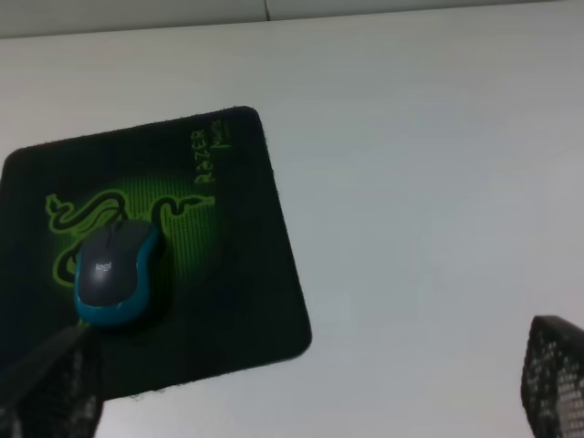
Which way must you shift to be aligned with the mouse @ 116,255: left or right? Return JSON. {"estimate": "left"}
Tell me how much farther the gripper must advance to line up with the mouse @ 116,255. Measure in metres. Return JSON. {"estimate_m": 0.265}
